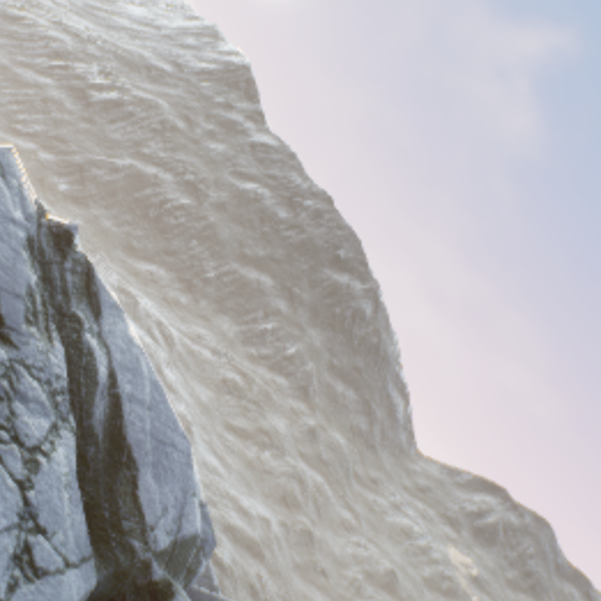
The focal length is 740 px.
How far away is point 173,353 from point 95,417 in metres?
47.8

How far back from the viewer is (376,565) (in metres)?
73.4

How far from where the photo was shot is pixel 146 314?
6257 centimetres

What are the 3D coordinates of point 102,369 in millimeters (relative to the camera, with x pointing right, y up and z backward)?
(-5163, -1734, -18310)

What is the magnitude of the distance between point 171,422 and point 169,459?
112 centimetres

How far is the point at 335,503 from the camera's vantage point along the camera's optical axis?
3082 inches

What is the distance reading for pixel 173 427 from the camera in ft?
68.7

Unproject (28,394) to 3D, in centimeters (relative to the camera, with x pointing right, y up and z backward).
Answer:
(-608, -208, -1561)

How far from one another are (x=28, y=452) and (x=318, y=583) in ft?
165

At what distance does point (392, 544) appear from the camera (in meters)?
82.9

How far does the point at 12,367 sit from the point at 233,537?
115 ft

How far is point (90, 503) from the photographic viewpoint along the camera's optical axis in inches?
694

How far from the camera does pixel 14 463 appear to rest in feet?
46.9

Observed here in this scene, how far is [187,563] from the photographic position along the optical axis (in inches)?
842

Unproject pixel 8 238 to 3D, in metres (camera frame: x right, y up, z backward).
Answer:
(-7.11, 1.51, -16.68)

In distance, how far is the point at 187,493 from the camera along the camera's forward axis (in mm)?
20577
